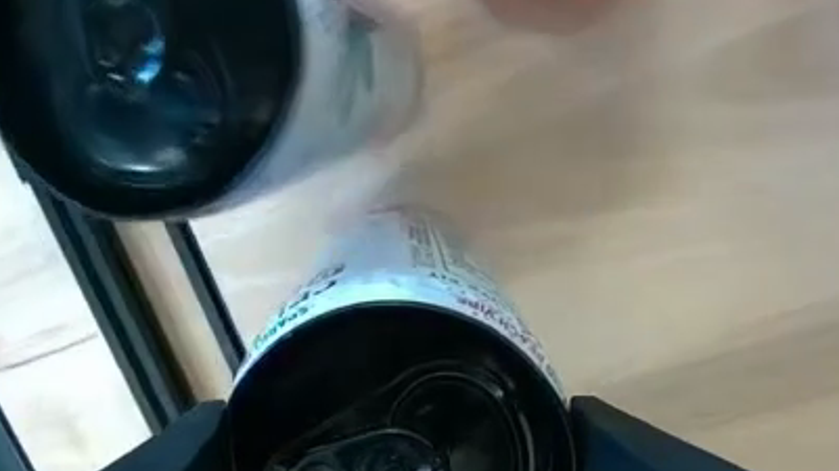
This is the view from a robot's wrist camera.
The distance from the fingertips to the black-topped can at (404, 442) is 0.007 m.
